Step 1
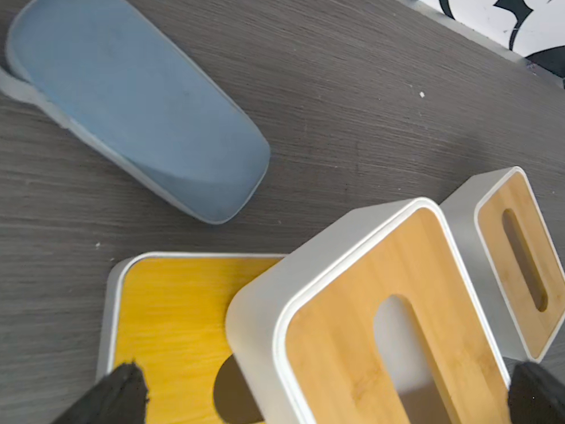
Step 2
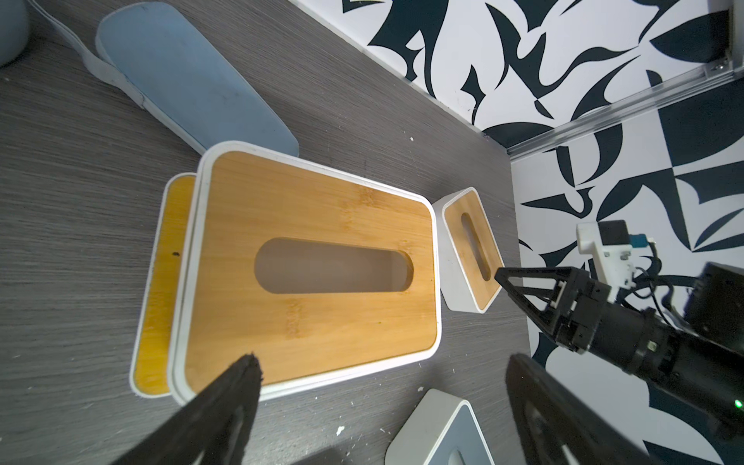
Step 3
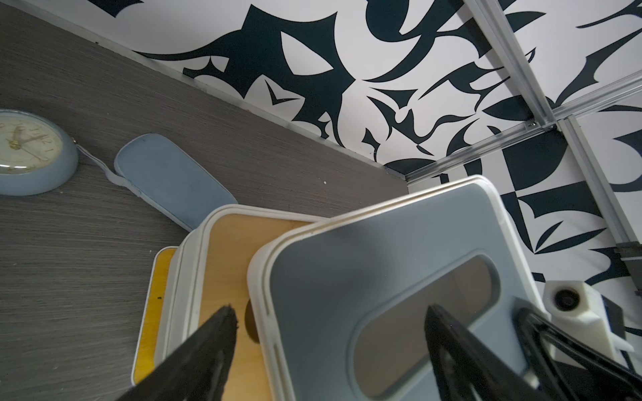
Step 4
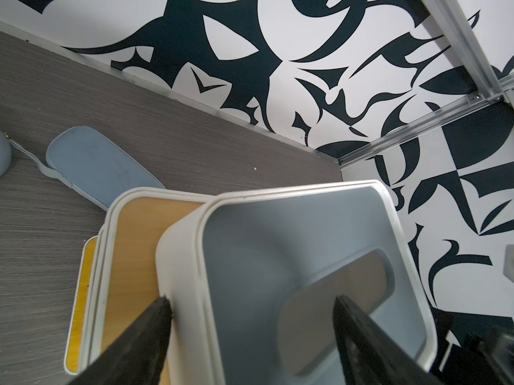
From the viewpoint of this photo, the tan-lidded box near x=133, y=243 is 12.0cm away.
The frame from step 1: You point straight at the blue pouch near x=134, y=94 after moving 12.0cm to the left and 1.7cm up.
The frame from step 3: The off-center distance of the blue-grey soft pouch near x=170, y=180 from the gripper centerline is 23.1cm to the left.
